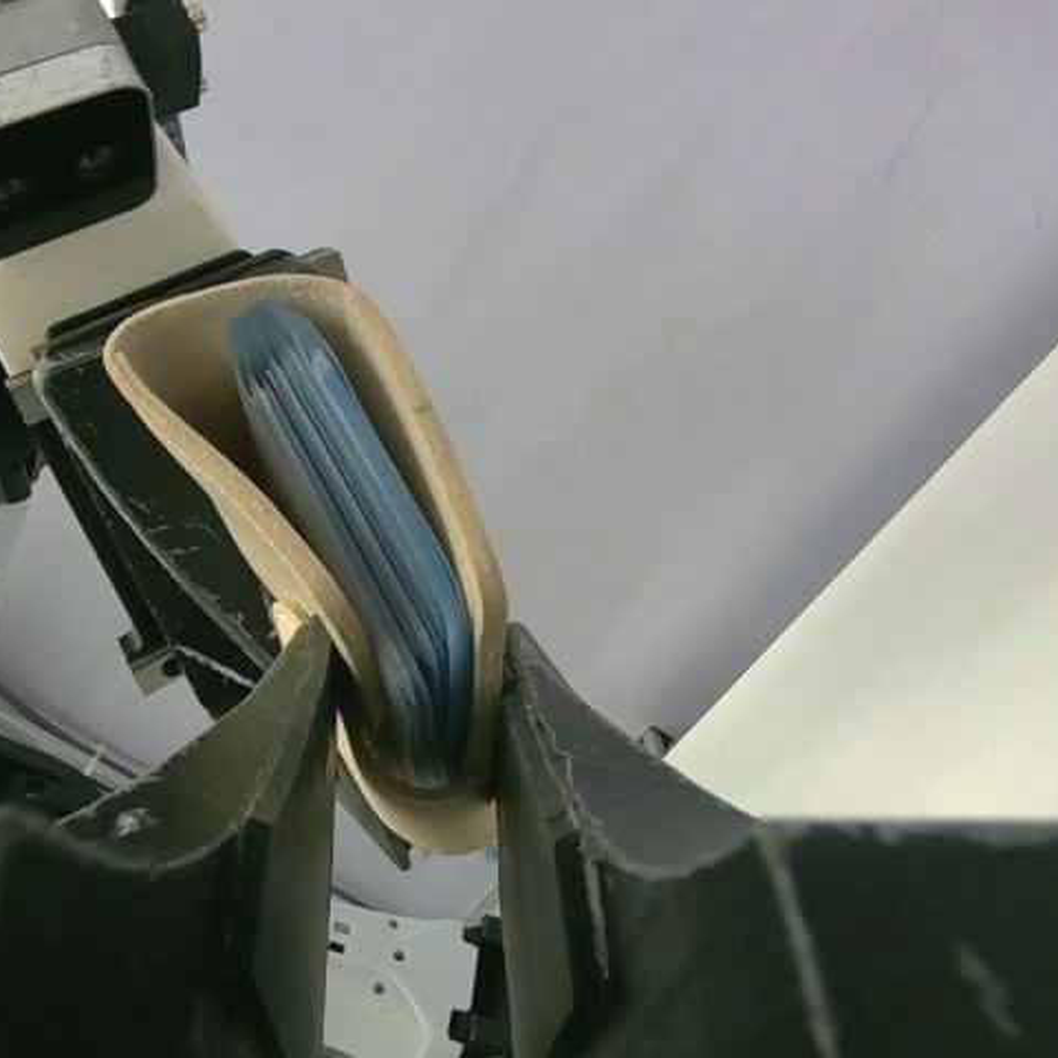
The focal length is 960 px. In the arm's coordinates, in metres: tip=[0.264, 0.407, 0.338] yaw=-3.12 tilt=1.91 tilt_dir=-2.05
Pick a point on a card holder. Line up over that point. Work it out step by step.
Card holder: pixel (318, 468)
Going straight down, the gripper lands at: (417, 639)
Error right in the image: about 0.016 m, after correcting for the viewing angle (in raw pixels, the point is left of the landing spot)
Error up in the image: about -0.007 m, after correcting for the viewing angle (in raw pixels, the point is above the landing spot)
Image right, in the arm's axes = (cos(yaw), sin(yaw)) = (cos(-3.12), sin(-3.12)) = (-1.000, -0.022)
Image up, in the arm's axes = (-sin(yaw), cos(yaw)) = (0.022, -1.000)
Move = error right * image right + error up * image up = 0.016 * (-1.000, -0.022) + (-0.007) * (0.022, -1.000) = (-0.016, 0.007) m
Goal = tip + move = (0.264, 0.407) + (-0.016, 0.007) = (0.248, 0.414) m
Distance to move = sqrt((-0.016)^2 + 0.007^2) = 0.017 m
Lined up already (within 0.02 m)? 0.017 < 0.02, so yes
